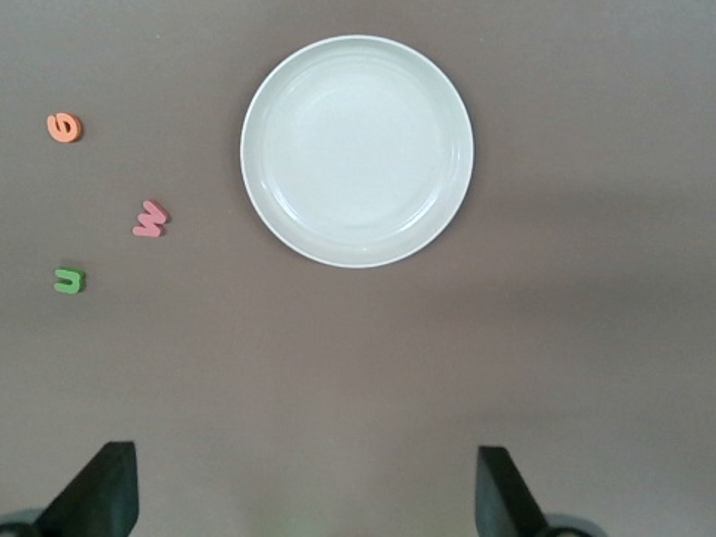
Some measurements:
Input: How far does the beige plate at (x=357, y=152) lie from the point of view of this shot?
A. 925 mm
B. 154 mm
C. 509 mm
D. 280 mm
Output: C. 509 mm
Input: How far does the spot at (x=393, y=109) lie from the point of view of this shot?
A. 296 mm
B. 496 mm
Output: B. 496 mm
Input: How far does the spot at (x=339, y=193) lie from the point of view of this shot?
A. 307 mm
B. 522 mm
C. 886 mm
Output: B. 522 mm
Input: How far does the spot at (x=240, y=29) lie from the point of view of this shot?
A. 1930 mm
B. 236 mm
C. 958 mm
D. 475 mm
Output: D. 475 mm
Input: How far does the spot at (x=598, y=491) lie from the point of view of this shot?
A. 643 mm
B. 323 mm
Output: A. 643 mm
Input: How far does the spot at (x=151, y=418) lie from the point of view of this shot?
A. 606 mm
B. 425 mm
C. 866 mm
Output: A. 606 mm
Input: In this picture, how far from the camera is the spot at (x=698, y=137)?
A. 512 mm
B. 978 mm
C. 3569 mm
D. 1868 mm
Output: A. 512 mm
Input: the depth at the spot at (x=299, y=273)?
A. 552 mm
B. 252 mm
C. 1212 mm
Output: A. 552 mm
